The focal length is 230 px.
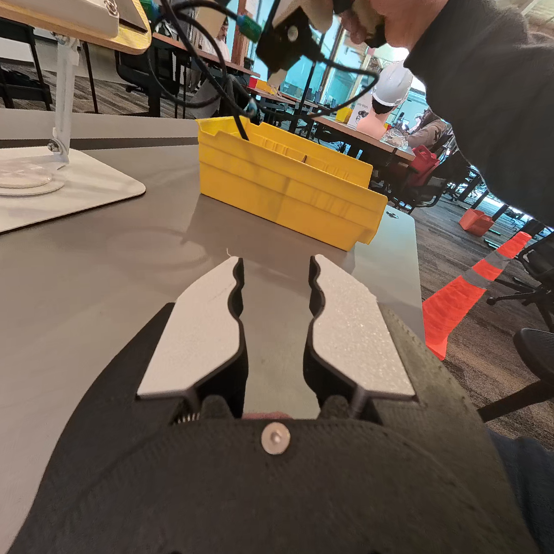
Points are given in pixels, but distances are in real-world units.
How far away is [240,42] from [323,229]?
15.750 ft

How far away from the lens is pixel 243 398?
165 millimetres

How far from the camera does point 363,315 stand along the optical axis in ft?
0.280

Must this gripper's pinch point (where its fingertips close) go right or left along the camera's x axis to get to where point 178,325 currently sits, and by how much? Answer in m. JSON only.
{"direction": "left", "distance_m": 0.035}

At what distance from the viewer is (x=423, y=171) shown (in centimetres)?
208.7

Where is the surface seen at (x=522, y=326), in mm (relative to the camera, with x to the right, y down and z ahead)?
(2007, 402, 1899)

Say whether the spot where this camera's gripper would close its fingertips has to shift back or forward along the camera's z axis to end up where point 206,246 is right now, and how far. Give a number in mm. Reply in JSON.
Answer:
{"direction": "forward", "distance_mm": 142}

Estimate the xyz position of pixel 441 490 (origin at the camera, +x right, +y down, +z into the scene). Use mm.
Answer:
(30, 39, 42)

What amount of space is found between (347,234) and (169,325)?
0.322 m

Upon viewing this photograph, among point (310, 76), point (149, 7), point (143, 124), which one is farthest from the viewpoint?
point (310, 76)

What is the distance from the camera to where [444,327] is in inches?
49.46

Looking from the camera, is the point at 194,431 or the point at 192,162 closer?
the point at 194,431

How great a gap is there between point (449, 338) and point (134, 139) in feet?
6.076

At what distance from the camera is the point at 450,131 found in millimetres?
2177

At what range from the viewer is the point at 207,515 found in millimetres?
39

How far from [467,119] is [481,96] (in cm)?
2.1

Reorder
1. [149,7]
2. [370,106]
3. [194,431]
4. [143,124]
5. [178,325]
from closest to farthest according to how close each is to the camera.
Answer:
1. [194,431]
2. [178,325]
3. [143,124]
4. [370,106]
5. [149,7]

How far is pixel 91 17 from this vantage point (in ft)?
0.704

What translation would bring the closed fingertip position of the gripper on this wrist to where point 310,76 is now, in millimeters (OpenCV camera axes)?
(451, -2678, 2975)

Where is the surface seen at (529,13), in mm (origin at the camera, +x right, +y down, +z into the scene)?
(4498, -4683, 4139)

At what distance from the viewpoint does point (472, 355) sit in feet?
4.681

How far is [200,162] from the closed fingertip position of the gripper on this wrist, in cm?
28.0

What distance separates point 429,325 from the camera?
130.1cm

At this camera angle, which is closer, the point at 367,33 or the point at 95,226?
the point at 95,226

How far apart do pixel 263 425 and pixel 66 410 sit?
0.150m

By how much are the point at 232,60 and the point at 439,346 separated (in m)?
4.767

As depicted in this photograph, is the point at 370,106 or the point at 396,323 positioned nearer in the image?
the point at 396,323
